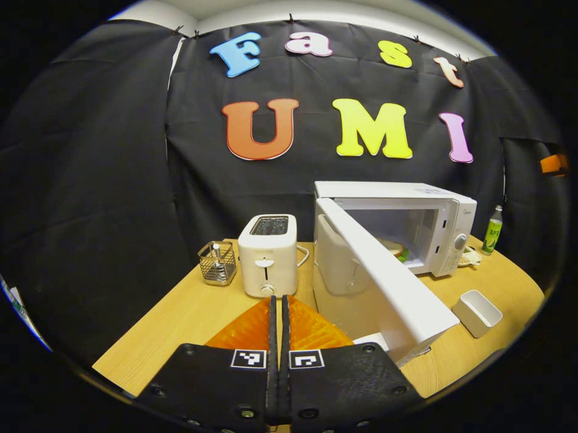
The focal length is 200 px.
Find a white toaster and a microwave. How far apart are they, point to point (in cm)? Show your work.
White toaster: pixel (268, 237), depth ≈ 39.3 cm
Microwave: pixel (391, 227), depth ≈ 57.0 cm
Gap in the image plane ≈ 38.1 cm
Depth gap = 57.0 - 39.3 = 17.7 cm
Straight-line distance = √(gap in the image plane² + depth gap²) = √(38.1² + 17.7²) = 42.0 cm
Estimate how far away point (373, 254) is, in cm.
14.4
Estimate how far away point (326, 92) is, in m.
0.69
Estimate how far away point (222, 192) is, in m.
0.77
